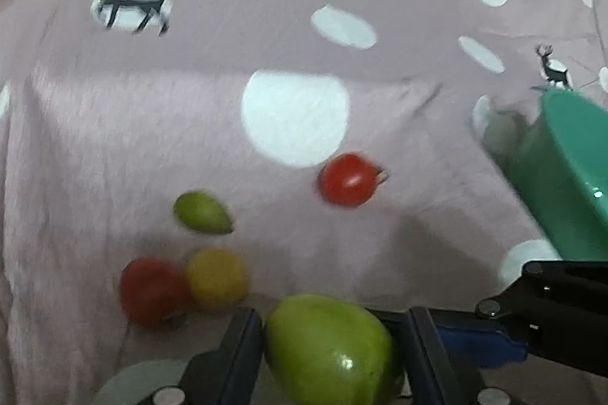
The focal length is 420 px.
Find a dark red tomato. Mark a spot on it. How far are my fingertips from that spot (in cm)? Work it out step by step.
Where the fingertips would meet: at (336, 323), depth ~ 13.1 cm
Dark red tomato: at (353, 178), depth ~ 22.2 cm
Forward = object depth - fingertip depth = 22.2 - 13.1 = 9.1 cm
Right of the fingertips ~ 0.9 cm
Down from the fingertips ~ -5.3 cm
Total distance = sqrt(forward**2 + right**2 + down**2) = sqrt(9.1**2 + 0.9**2 + (-5.3)**2) = 10.6 cm
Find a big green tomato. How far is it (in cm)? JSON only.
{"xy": [333, 360], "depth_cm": 10.5}
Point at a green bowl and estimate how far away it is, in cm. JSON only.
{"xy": [577, 175], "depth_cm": 21.0}
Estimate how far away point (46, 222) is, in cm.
14.3
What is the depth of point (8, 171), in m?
0.137
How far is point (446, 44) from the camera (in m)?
0.452
